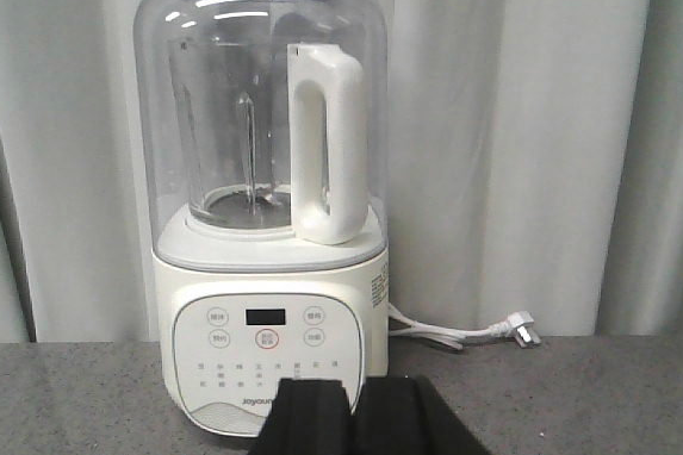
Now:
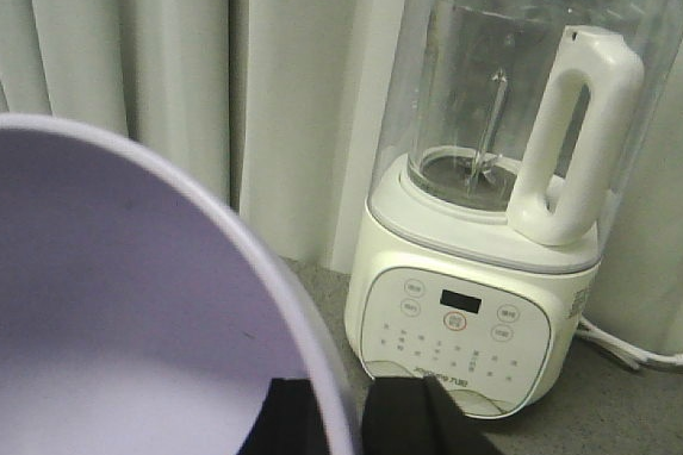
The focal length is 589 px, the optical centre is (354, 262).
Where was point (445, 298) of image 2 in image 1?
[250, 318]
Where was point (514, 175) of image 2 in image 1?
[290, 192]
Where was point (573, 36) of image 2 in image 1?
[296, 52]
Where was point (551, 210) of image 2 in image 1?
[329, 212]
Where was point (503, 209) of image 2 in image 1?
[288, 223]
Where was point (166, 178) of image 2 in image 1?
out of view
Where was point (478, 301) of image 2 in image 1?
[282, 312]
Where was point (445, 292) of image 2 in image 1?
[248, 312]
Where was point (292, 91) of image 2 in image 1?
[60, 166]
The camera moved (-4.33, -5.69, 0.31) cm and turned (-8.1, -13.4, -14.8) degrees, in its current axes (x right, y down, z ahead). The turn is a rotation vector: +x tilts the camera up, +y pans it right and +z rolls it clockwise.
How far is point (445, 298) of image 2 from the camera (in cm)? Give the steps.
Match in image 1: (250, 318)
Lens distortion: small
With the camera's turn undone = (250, 318) rotated by (8.1, 13.4, 14.8) degrees = (388, 225)
Parallax in y = 225 - 298 = -73 px
Pixels from centre = 225 - 262 = -37 px
Depth = (focal length * move down - pixels from centre * move ahead) / parallax = (589 * (-5.69) - (-37) * 0.31) / (-73) = (-3351.41 - (-11.47)) / (-73) = -3339.94 / (-73) = 45.8 cm
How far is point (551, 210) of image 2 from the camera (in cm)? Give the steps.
Match in image 1: (329, 212)
Lens distortion: small
With the camera's turn undone = (329, 212) rotated by (8.1, 13.4, 14.8) degrees = (493, 138)
Parallax in y = 138 - 210 = -72 px
Pixels from centre = 138 - 262 = -124 px
Depth = (focal length * move down - pixels from centre * move ahead) / parallax = (589 * (-5.69) - (-124) * 0.31) / (-72) = (-3351.41 - (-38.44)) / (-72) = -3312.97 / (-72) = 46.0 cm
